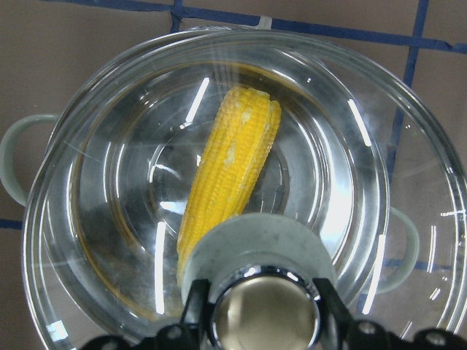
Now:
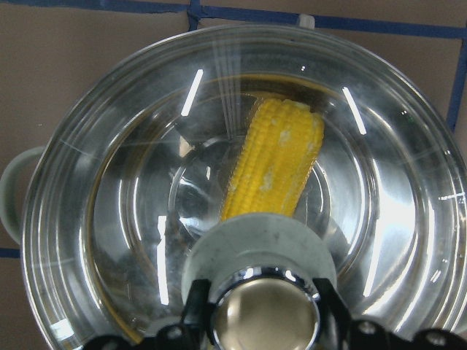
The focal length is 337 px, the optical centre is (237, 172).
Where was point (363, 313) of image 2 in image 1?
hidden
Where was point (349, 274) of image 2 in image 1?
hidden
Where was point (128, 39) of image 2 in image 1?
[118, 33]
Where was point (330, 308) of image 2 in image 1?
on the gripper
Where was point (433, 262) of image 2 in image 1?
[364, 225]
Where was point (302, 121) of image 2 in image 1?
[260, 105]
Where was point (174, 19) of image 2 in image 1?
[159, 17]
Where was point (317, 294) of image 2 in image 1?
moved
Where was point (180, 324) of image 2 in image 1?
on the gripper
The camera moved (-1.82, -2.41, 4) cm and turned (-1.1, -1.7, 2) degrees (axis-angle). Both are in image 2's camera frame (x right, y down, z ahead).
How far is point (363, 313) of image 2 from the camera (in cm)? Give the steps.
In image 1: hidden, so can't triangulate
Depth by eye ≈ 23.9 cm
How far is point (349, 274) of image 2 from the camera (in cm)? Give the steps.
In image 1: hidden, so can't triangulate
Depth by eye ≈ 27.4 cm
